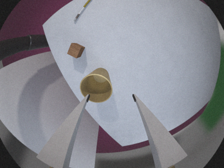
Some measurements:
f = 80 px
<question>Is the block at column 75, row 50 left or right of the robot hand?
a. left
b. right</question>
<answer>a</answer>
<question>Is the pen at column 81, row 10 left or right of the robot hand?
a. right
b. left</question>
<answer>b</answer>
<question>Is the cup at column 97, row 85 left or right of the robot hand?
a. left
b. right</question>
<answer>a</answer>
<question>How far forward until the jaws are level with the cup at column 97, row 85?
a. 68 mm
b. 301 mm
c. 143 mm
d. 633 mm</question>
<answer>c</answer>
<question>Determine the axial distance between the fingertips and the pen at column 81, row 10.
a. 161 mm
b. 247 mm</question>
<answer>a</answer>
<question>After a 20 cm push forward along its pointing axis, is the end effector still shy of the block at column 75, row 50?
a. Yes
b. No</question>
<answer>b</answer>
